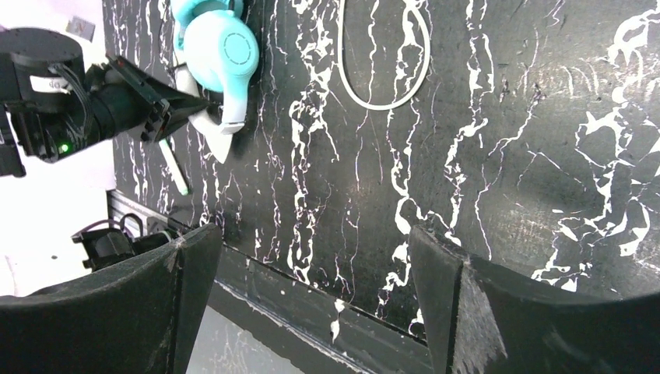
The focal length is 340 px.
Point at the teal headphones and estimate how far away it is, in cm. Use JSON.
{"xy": [214, 38], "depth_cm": 36.2}
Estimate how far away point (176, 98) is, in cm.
43.2
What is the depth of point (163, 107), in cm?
39.3
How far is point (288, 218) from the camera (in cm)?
41.9
